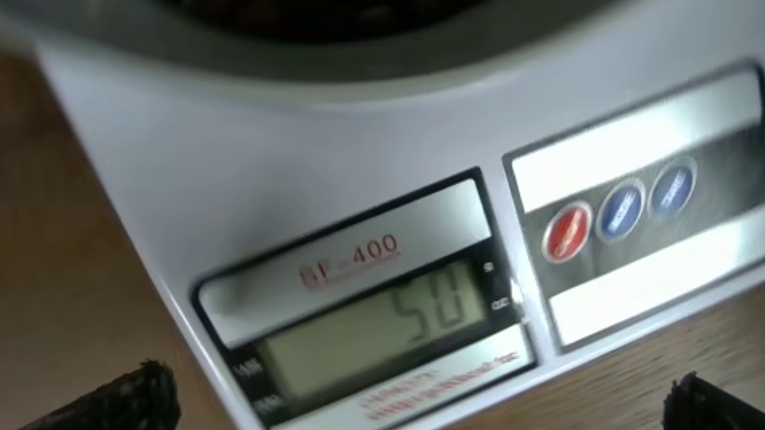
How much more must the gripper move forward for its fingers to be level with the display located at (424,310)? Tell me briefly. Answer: Something like 1.2 inches.
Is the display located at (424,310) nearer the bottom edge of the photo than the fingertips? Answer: No.
